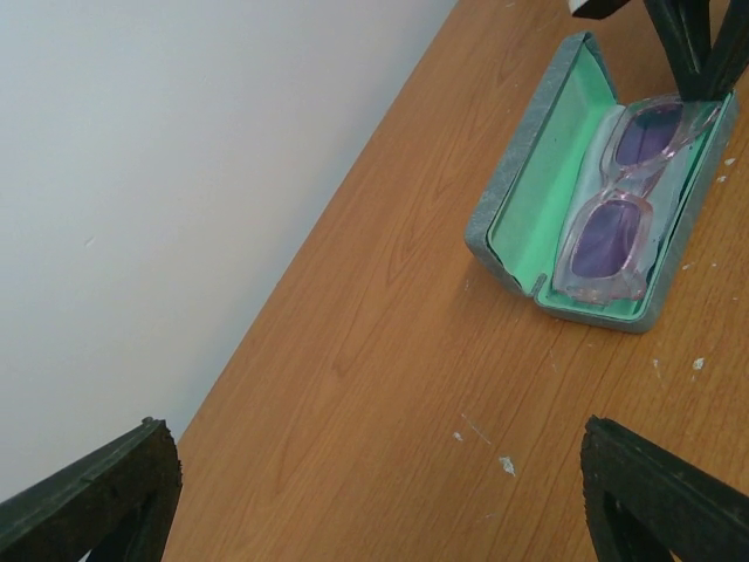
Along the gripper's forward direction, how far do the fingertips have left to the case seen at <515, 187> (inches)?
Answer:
7.4 in
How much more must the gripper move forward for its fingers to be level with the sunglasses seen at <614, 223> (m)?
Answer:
0.178 m
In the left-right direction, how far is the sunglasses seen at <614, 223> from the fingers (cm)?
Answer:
13.5 cm to the right
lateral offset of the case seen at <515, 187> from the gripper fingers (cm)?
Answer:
7.9 cm to the right
